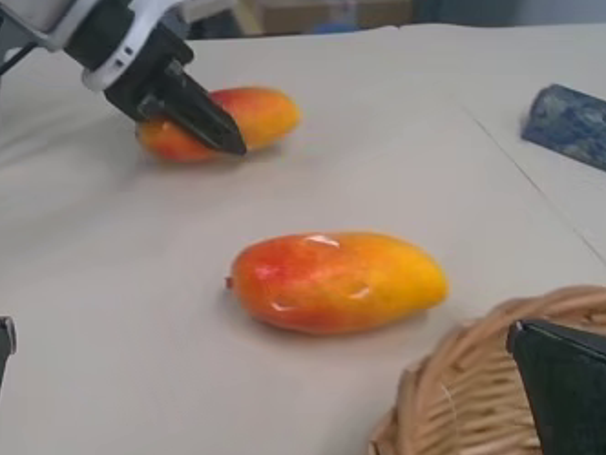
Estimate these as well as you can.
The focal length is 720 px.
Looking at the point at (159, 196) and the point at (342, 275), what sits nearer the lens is the point at (342, 275).
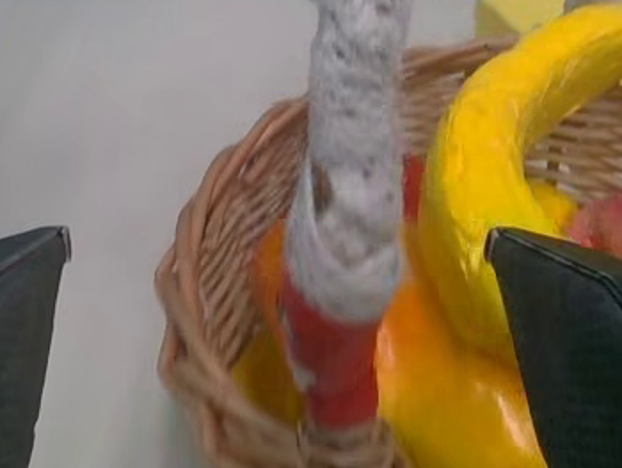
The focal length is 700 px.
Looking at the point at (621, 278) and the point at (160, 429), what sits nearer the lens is the point at (621, 278).
